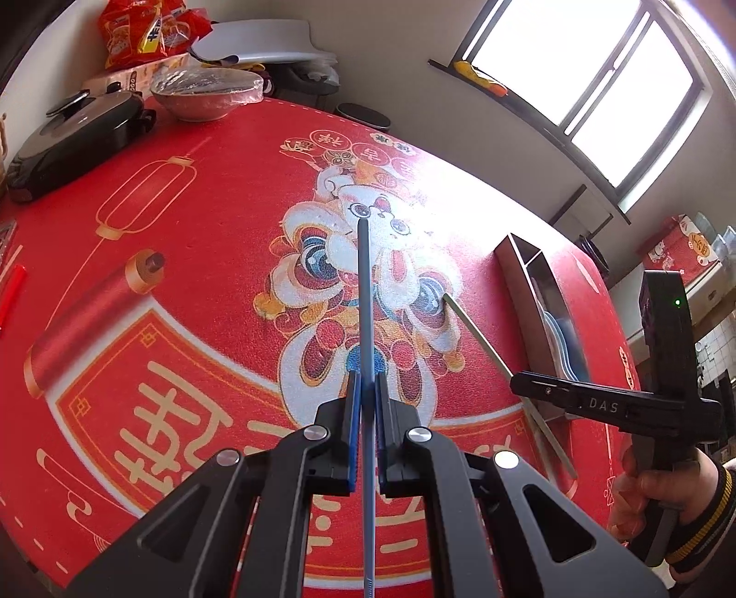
Input: Pick the farther one: the surface at (x=335, y=126) or the red printed tablecloth located at (x=193, y=285). Answer in JSON.
Output: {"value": "surface at (x=335, y=126)"}
Input: What depth does the camera see the blue chopstick located at (x=365, y=295) at? Use inches. Answer in JSON.
Output: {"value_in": 5.5}
Input: Need depth of the surface at (x=352, y=419) from the camera. Use inches. Answer in JSON.
Output: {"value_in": 3.4}
Input: Does the surface at (x=560, y=188) lie beyond 30 inches of the camera? Answer in JSON.
Output: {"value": true}
Input: please estimate depth for the surface at (x=409, y=232)
Use inches. Answer in JSON.
Output: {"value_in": 13.4}
Input: As seen in the photo, which lies farther from the camera: the surface at (x=183, y=229) or the surface at (x=487, y=288)? Answer in JSON.
Output: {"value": "surface at (x=487, y=288)"}
